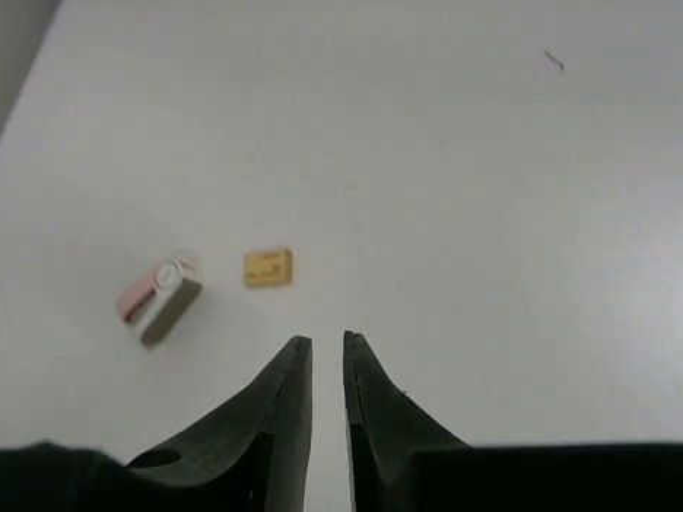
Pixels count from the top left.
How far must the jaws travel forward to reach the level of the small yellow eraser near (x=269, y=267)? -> About 180 millimetres
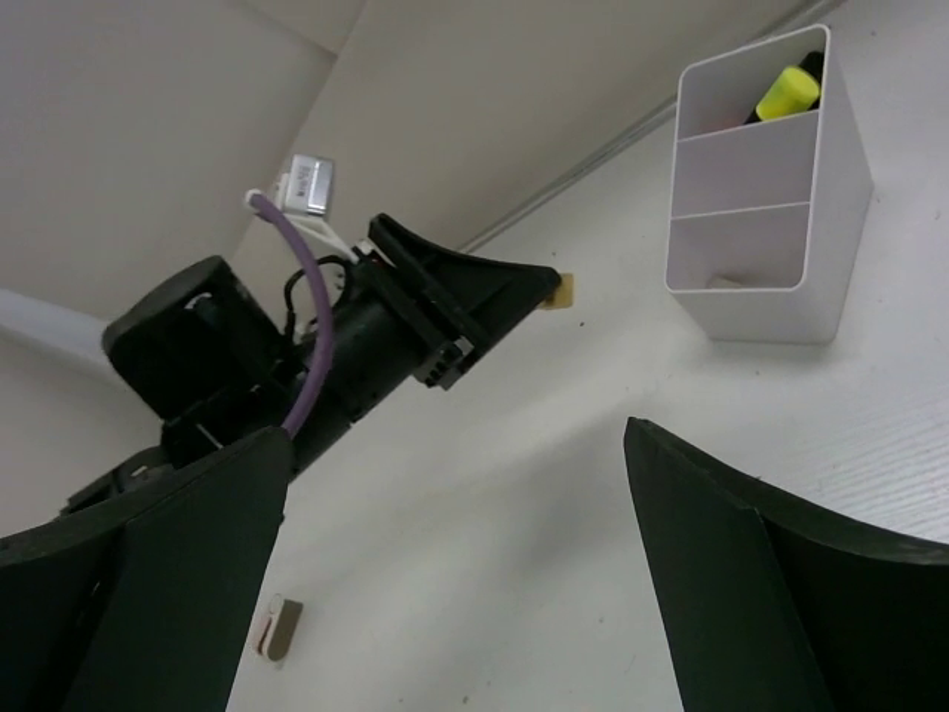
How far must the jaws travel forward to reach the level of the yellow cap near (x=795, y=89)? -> About 262 millimetres
